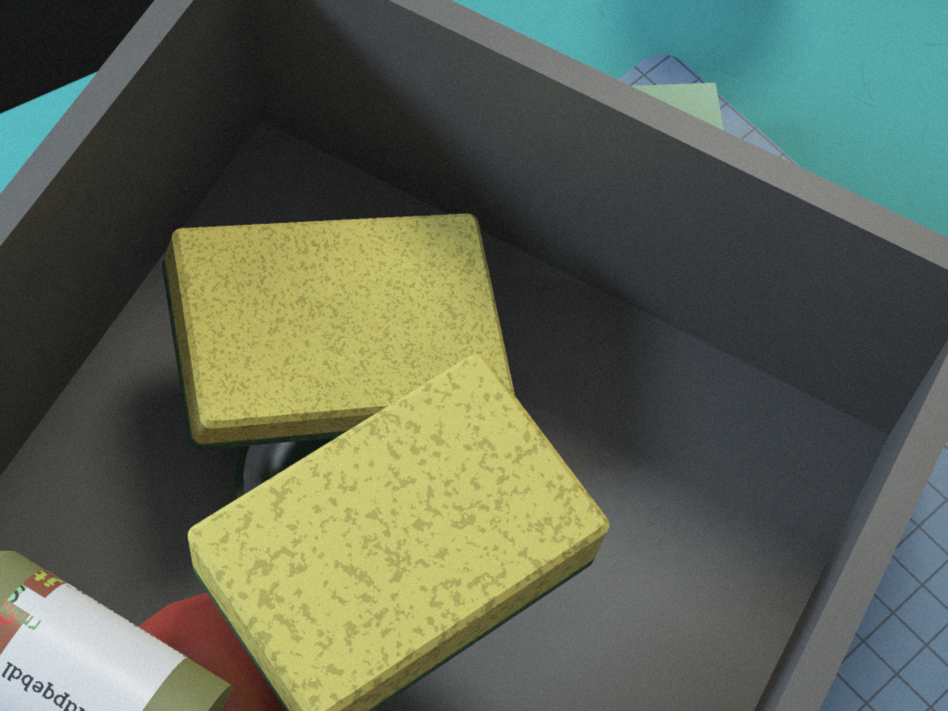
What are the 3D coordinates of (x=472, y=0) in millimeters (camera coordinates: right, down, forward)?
(-1, -151, 797)

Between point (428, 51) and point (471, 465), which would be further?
point (428, 51)

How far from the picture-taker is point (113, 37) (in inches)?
43.22

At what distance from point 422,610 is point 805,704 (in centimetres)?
11.4

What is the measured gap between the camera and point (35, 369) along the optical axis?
667 mm

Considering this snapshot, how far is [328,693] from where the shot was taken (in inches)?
21.25

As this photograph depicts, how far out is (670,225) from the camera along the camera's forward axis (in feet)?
2.201

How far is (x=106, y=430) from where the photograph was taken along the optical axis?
69.4 centimetres

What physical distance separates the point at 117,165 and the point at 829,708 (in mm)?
314

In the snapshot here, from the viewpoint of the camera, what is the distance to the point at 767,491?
699 mm

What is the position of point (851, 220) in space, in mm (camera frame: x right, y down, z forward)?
(124, -44, 616)

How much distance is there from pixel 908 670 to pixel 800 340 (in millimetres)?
125

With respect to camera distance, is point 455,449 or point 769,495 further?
point 769,495

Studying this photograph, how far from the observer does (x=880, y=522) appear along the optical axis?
22.36 inches

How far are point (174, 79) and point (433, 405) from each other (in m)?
0.166

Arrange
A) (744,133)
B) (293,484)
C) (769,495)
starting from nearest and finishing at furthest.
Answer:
(293,484) → (769,495) → (744,133)

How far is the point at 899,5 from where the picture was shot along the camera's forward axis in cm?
80.9

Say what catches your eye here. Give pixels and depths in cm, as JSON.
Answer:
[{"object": "sponge", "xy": [322, 321], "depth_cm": 65.5}]
